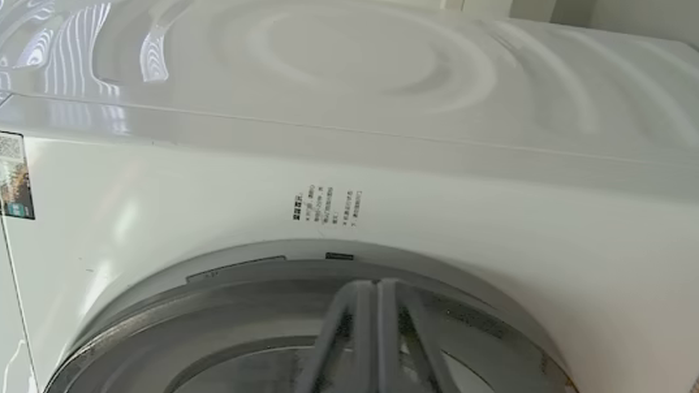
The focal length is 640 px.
the spot at column 320, row 18 vs the spot at column 575, row 290, which is further away
A) the spot at column 575, row 290 B) the spot at column 320, row 18
B
the spot at column 500, row 281 vs the spot at column 9, row 392, which is further away
A) the spot at column 500, row 281 B) the spot at column 9, row 392
B
the spot at column 60, row 138 vs the spot at column 413, row 111, which is further away
A) the spot at column 60, row 138 B) the spot at column 413, row 111
B
